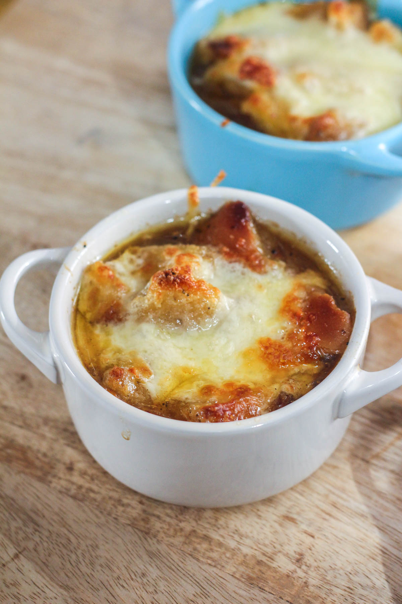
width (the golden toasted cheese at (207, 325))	9.5 cm
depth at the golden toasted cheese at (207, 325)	32.6 cm
